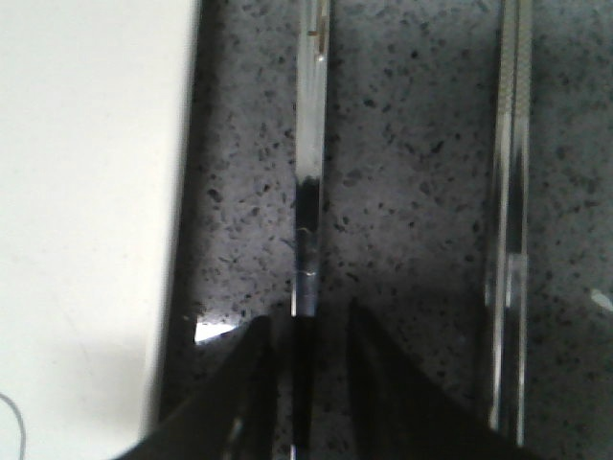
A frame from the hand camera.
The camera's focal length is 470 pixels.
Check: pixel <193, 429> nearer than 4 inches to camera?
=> yes
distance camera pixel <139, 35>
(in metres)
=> 0.131 metres
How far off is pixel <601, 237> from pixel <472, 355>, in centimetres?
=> 4.5 centimetres
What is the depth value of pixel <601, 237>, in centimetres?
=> 12.3 centimetres
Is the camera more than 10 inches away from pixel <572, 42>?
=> no
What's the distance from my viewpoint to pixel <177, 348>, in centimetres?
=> 12.9 centimetres
